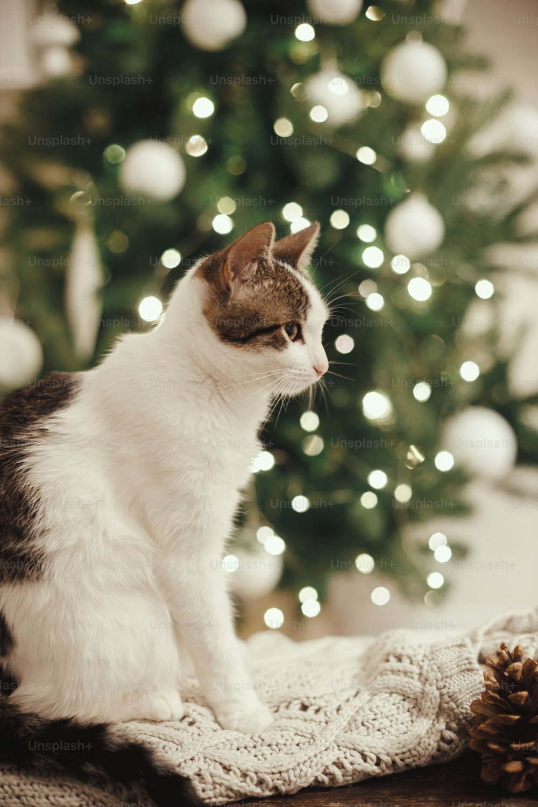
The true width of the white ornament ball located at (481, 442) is 8 centimeters.
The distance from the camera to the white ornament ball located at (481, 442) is 83 centimeters.
